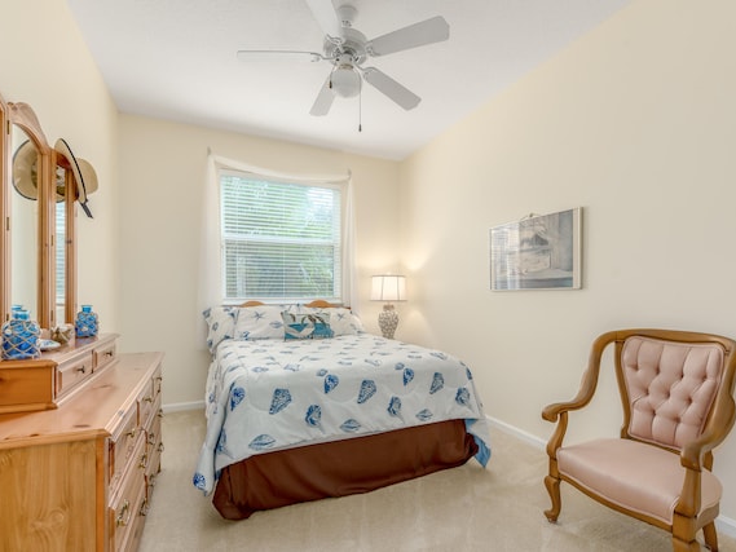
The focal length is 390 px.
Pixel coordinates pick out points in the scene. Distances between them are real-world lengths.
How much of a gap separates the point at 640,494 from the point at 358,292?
3.09m

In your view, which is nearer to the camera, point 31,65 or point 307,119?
point 31,65

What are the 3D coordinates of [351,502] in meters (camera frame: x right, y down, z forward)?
(-0.09, 1.19, 2.04)

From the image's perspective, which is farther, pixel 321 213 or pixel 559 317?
pixel 321 213

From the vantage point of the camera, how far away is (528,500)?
209 cm

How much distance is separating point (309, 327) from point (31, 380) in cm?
228

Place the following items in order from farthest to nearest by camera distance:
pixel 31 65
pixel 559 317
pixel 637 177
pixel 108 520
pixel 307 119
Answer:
pixel 307 119, pixel 559 317, pixel 637 177, pixel 31 65, pixel 108 520

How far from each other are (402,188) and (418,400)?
2873mm

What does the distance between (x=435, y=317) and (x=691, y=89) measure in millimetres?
2545

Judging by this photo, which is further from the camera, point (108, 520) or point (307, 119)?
point (307, 119)

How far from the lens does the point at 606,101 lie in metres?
2.37

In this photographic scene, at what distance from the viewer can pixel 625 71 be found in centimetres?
226

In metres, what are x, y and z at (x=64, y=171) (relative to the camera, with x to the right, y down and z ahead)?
(-1.44, -0.49, 1.77)

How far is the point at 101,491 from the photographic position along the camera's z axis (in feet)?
3.18

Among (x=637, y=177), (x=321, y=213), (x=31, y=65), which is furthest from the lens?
(x=321, y=213)

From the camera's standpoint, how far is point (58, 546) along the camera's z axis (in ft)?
3.06

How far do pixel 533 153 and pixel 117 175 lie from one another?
339 cm

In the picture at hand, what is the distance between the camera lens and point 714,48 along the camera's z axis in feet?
6.21

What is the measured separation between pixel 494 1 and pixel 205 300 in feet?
10.2

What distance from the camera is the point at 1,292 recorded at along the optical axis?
1.17 meters

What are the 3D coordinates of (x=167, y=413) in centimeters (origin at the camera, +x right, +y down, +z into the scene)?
(-179, 122, 338)

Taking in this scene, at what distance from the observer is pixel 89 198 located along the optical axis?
2375 millimetres

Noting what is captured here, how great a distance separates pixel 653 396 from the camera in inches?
76.4
